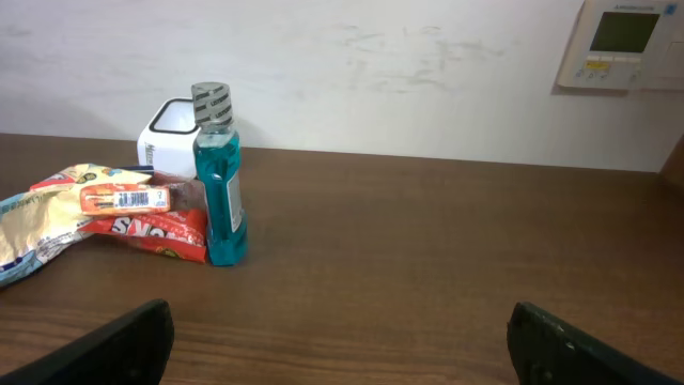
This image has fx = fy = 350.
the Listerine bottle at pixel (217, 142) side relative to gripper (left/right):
left
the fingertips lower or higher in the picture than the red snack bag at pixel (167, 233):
lower
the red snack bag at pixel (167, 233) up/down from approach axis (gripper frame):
11 centimetres down
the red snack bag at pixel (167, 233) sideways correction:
17 centimetres to the left
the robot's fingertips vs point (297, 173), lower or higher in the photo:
lower
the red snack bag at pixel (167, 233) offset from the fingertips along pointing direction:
23 centimetres
